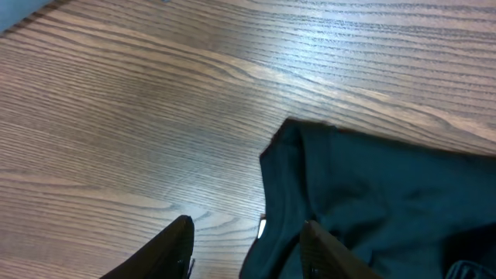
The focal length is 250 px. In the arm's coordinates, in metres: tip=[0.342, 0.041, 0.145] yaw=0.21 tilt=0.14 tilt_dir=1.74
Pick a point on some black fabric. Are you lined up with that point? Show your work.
Black fabric: at (400, 197)
Going straight down, the gripper lands at: (247, 125)
Error right in the image: about 0.159 m
Error up in the image: about -0.073 m
Image right, in the arm's axes = (cos(yaw), sin(yaw)) = (cos(0.21), sin(0.21)) = (0.978, 0.208)
Image up, in the arm's axes = (-sin(yaw), cos(yaw)) = (-0.208, 0.978)
Move = error right * image right + error up * image up = 0.159 * (0.978, 0.208) + (-0.073) * (-0.208, 0.978) = (0.171, -0.038) m
New position = tip + move = (0.342, 0.041) + (0.171, -0.038) = (0.513, 0.003) m
Length of the move = sqrt(0.171^2 + (-0.038)^2) = 0.175 m
Lined up (within 0.02 m)? 0.175 >= 0.02, so no
